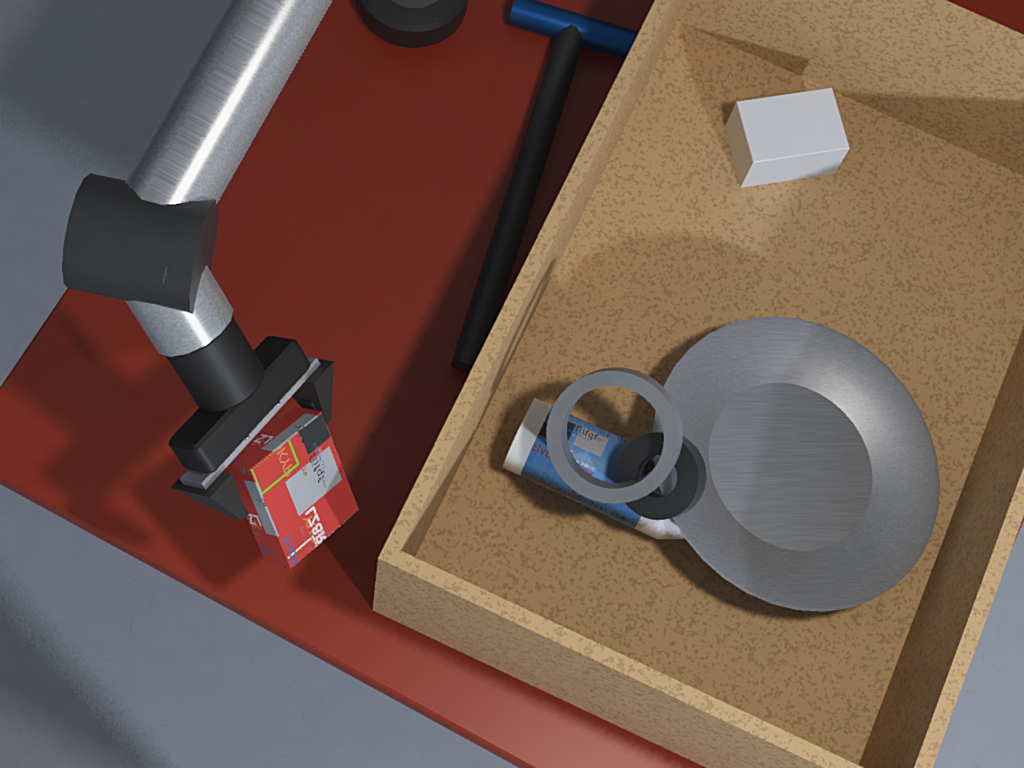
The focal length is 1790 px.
Ranking the plate @ (803, 464) and point (219, 190) by distance from the camera, which comes out farther? -> The plate @ (803, 464).
Is point (946, 736) nearer the camera than the box @ (293, 487), or is it the reverse? -> The box @ (293, 487).
Work out how far point (198, 697) is from the camera's viewpoint. -> Roughly 7.3 ft.
In three-dimensional space, how far apart are point (479, 754) and the plate @ (803, 464)? -> Roughly 3.2 ft.
From this vantage point, how far off is point (671, 408)? -> Roughly 4.2 ft.
